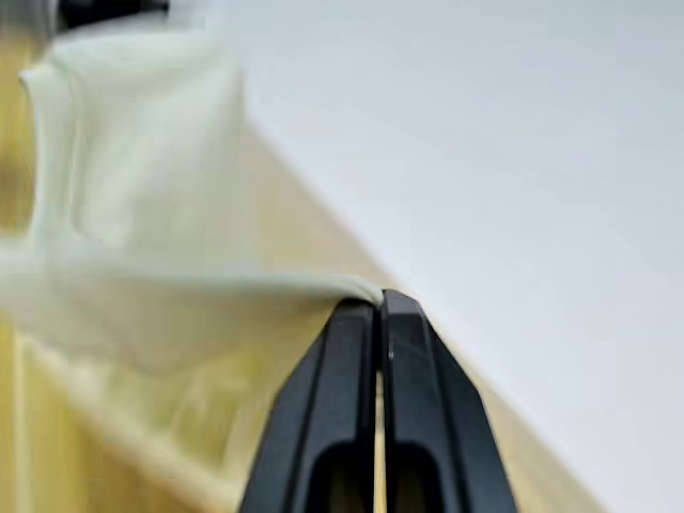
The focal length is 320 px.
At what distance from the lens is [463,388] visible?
0.205ft

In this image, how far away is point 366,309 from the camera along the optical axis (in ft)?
0.263

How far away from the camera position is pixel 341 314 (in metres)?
0.078

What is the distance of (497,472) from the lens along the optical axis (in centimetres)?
5.4

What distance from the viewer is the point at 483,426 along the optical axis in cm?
5.9

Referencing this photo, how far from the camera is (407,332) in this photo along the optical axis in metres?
0.070
